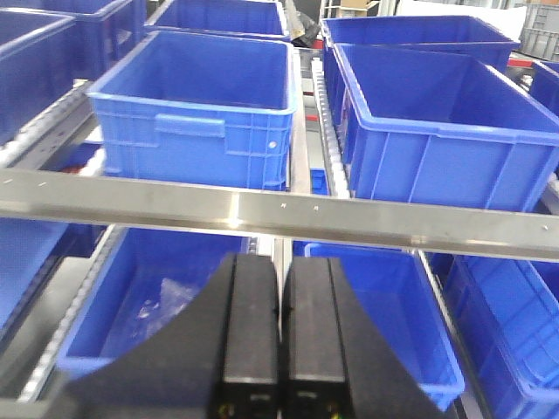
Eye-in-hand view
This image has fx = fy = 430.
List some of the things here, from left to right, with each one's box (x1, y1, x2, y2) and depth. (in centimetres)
blue plastic bin: [0, 10, 74, 146], 82.1 cm
blue plastic bin: [0, 0, 146, 79], 95.0 cm
blue plastic bin: [0, 218, 68, 341], 92.3 cm
blue plastic bin: [57, 229, 247, 378], 121.2 cm
blue plastic bin: [89, 31, 296, 189], 68.8 cm
blue plastic bin: [304, 244, 465, 410], 123.6 cm
blue plastic bin: [322, 16, 520, 125], 124.6 cm
blue plastic bin: [335, 45, 559, 211], 65.2 cm
blue plastic bin: [445, 257, 559, 419], 100.2 cm
blue plastic bin: [529, 61, 559, 114], 100.8 cm

